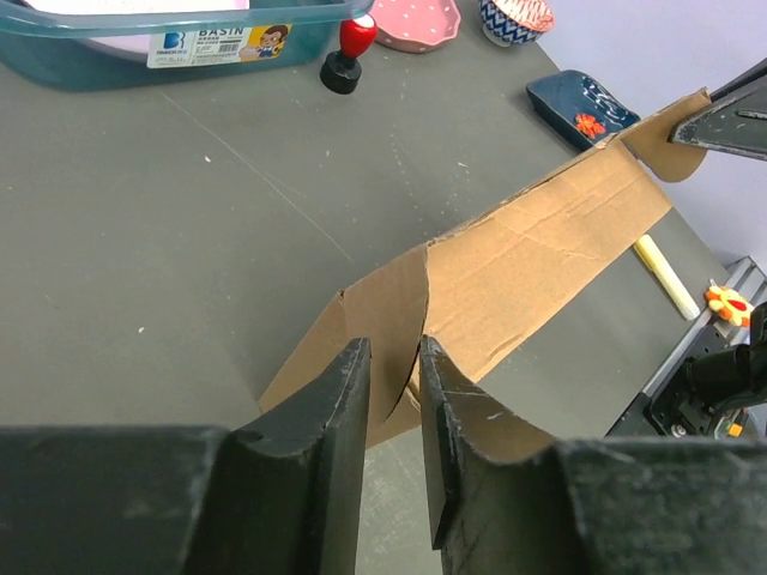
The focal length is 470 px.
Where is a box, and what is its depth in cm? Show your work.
Location: (477, 288)
Edge pixels: (465, 224), (539, 327)
Size in the image = √((539 - 465)² + (327 - 224)²) = 127 px
True size ≈ 5.9 cm
Depth = focal length × true size / size in the image = 470 × 5.9 / 127 = 21.8 cm
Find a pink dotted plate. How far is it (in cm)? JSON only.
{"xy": [416, 26], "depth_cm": 59.6}
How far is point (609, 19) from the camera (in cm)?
69.0
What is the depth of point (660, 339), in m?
0.540
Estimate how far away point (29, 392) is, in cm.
27.6
